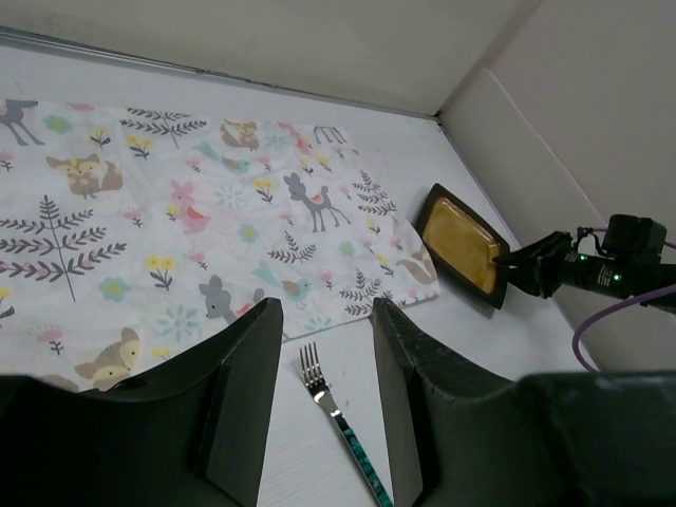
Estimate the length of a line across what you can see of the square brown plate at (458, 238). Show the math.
True span ≈ 19.9 cm
Edges: (421, 210), (506, 283)
Span in the image = √((506 - 421)² + (283 - 210)²) = 112 px
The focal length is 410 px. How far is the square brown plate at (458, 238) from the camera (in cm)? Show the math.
Distance from the camera = focal length × true span / span in the image = 410 × 19.9 / 112 = 72.8 cm
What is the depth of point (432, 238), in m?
0.700
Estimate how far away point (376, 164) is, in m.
0.751
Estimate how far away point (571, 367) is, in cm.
73.1
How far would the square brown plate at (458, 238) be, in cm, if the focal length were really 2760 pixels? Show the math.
Distance from the camera = focal length × true span / span in the image = 2760 × 19.9 / 112 = 490.4 cm
